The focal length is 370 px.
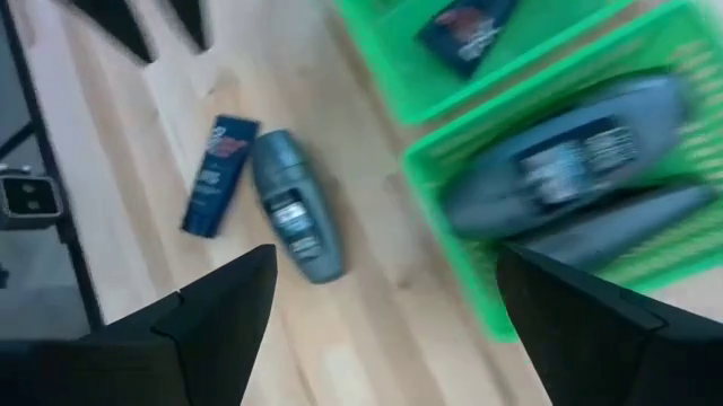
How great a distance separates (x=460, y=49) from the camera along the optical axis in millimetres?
237

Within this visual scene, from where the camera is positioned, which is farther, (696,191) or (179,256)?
(179,256)

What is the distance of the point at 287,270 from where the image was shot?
0.286 m

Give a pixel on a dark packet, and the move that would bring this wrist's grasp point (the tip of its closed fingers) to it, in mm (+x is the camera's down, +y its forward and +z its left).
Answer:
(463, 27), offset (-131, 125, -56)

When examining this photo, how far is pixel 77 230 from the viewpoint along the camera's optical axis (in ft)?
1.206

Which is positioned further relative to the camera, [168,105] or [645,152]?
[168,105]

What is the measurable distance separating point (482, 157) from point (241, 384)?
150 millimetres

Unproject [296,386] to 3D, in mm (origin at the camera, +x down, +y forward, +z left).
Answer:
(139, 279, 48)

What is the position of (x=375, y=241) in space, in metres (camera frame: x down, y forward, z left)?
(0.027, 0.264, -0.011)

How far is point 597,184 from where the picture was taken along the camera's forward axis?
16.2 cm

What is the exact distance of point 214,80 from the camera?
1.045 feet

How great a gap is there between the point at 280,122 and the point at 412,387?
21.9 centimetres

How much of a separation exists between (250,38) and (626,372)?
0.327 meters

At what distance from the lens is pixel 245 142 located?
29.5 cm

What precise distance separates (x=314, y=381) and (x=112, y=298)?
21.8cm

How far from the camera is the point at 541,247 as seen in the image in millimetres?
189

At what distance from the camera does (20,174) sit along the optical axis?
345mm

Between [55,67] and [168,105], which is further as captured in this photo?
[55,67]
